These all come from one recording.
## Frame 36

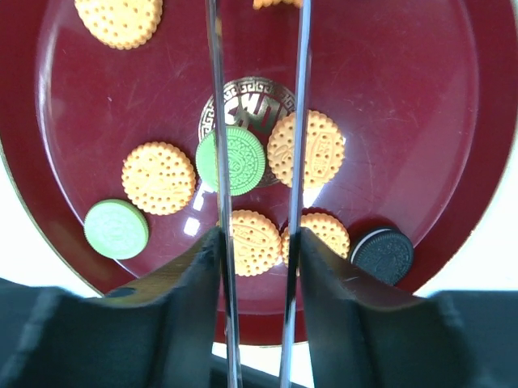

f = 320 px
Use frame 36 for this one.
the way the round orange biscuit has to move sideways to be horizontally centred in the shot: right.
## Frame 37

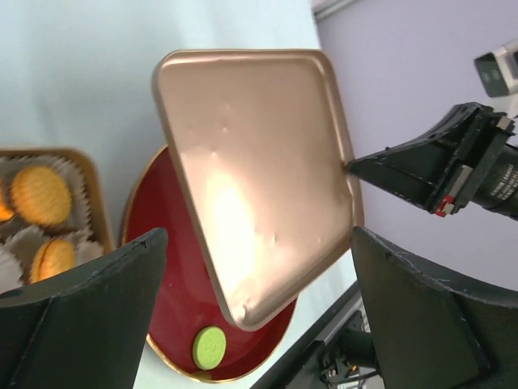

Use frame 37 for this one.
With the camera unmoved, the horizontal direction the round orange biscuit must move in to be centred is right.
